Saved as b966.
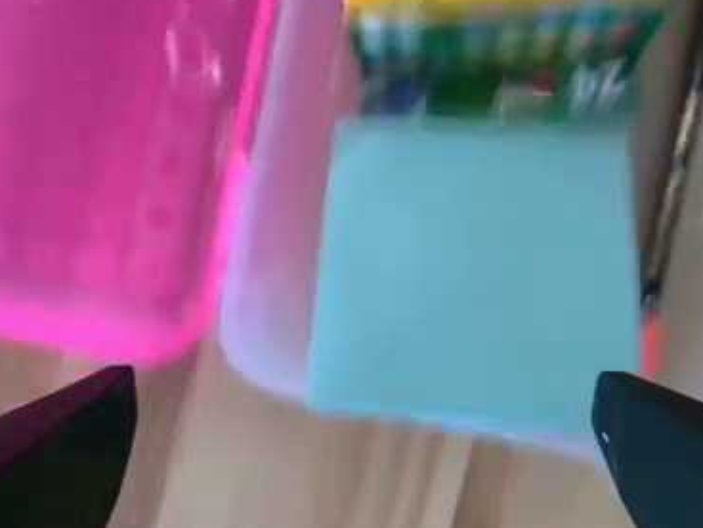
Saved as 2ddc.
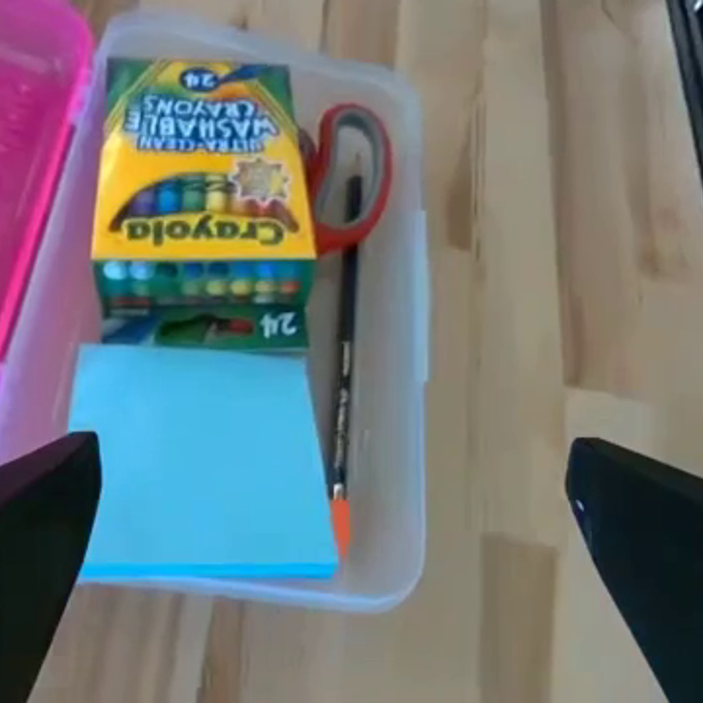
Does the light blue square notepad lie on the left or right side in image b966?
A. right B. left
A
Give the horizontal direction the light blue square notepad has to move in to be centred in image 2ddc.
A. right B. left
A
